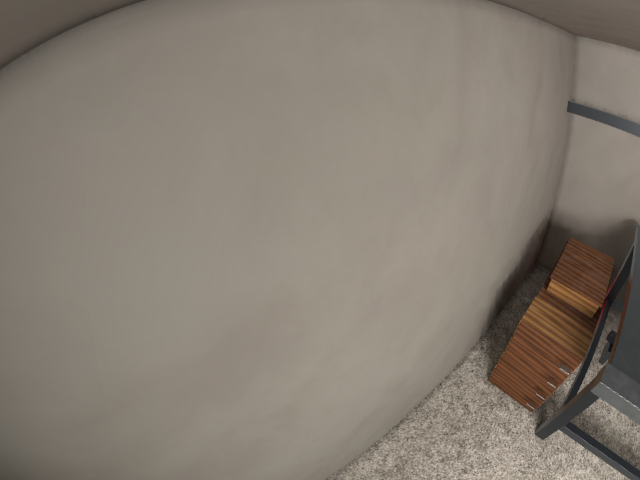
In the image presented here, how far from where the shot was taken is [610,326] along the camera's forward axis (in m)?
1.427

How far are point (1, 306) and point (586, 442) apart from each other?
2.050m

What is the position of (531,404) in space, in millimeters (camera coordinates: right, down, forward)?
(1157, 900, 1167)

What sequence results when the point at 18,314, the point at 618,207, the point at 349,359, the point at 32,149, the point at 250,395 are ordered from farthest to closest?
the point at 618,207 → the point at 349,359 → the point at 250,395 → the point at 18,314 → the point at 32,149

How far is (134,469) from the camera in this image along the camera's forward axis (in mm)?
429

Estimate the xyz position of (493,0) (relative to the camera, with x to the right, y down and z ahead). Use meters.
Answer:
(0.419, -0.579, 0.467)

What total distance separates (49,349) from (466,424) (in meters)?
1.825

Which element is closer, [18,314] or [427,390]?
[18,314]

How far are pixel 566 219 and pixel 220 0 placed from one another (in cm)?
247.3

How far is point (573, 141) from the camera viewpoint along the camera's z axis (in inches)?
56.05

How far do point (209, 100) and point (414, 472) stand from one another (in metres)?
1.750

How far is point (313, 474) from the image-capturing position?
3.484 feet

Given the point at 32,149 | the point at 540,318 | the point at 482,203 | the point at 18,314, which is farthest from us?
the point at 540,318

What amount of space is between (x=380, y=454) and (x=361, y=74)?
1.699 metres

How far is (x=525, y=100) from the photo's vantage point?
2.560 ft

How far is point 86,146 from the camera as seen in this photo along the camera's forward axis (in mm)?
226

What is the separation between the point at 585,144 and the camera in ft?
4.440

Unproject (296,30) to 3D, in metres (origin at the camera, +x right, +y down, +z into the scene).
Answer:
(-0.029, -0.257, 0.303)

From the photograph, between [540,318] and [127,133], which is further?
[540,318]

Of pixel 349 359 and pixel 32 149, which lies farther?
pixel 349 359

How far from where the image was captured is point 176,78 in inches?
10.02

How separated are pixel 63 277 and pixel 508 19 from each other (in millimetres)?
1098

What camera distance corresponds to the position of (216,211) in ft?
1.148
